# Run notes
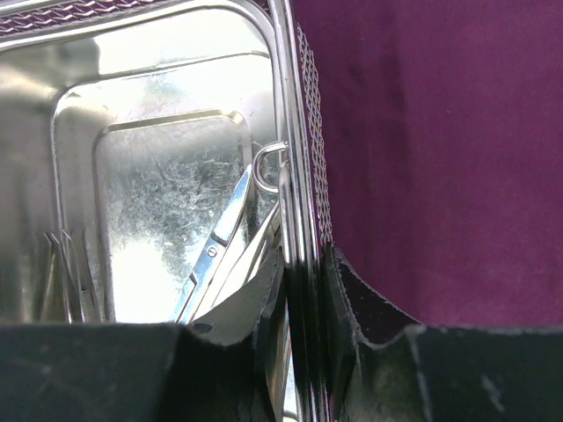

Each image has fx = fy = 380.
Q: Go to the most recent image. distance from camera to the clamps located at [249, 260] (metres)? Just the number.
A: 0.187
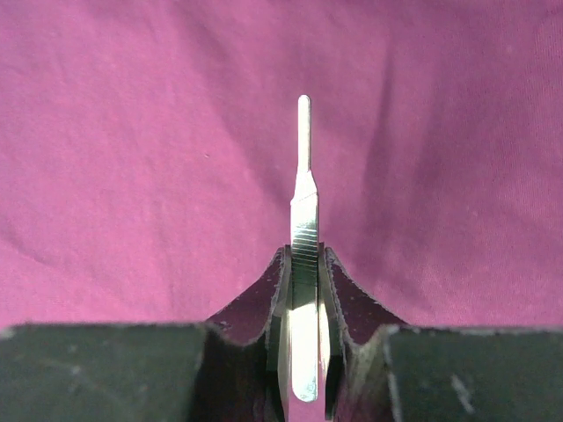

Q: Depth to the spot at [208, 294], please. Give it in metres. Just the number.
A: 0.205
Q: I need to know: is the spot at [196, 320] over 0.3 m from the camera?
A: No
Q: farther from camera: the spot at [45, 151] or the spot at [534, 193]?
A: spot at [45, 151]
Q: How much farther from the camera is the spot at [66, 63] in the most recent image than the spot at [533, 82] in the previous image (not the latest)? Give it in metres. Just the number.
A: 0.024
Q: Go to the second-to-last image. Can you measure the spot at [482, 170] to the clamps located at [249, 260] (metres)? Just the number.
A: 0.116
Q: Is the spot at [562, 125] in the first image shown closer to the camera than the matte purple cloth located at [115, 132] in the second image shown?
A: Yes
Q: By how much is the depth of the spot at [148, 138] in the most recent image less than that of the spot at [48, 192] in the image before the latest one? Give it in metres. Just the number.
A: 0.038
